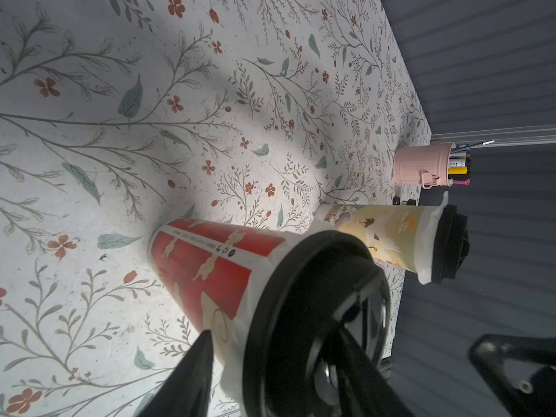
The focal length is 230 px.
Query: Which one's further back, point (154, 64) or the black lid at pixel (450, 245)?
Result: the black lid at pixel (450, 245)
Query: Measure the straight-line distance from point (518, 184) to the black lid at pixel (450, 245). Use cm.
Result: 65.8 centimetres
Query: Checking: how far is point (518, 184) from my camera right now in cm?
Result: 68.4 centimetres
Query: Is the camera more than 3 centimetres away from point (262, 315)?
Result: yes
